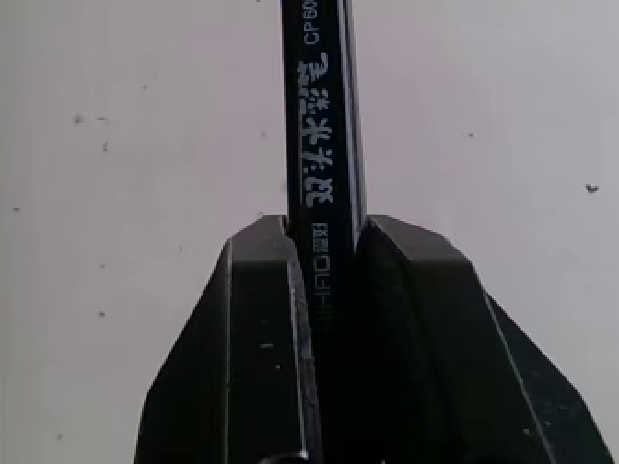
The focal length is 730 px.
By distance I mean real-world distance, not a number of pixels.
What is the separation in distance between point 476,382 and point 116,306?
11.0cm

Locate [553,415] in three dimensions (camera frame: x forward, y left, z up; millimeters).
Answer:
(65, -20, -15)

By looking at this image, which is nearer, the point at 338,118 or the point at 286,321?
the point at 286,321

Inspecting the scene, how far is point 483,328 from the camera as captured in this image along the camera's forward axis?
0.232 feet

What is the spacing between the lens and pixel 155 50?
7.11 inches

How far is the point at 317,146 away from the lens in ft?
0.30

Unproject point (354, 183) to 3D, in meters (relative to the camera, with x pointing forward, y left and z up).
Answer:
(0.094, -0.006, 0.006)

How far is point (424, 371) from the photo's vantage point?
6.7 centimetres

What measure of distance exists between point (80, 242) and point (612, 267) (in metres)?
0.13

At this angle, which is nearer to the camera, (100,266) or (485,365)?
(485,365)

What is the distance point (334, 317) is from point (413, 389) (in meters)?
0.02

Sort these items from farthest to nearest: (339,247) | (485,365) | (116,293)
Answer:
(116,293)
(339,247)
(485,365)

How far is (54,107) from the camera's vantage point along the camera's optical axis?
171 millimetres

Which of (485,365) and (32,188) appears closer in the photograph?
(485,365)

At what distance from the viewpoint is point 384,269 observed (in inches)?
3.28

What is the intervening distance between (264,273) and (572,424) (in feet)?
0.10

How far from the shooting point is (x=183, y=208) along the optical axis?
170mm

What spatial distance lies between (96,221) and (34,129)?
28mm

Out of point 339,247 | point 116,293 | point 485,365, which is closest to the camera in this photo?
point 485,365

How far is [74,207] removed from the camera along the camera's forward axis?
16.4 centimetres

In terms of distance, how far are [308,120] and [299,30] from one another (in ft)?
0.04

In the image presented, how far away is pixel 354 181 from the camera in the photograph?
0.307 feet

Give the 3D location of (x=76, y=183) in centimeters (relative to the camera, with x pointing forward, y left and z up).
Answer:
(16.6, 5.5, 1.2)
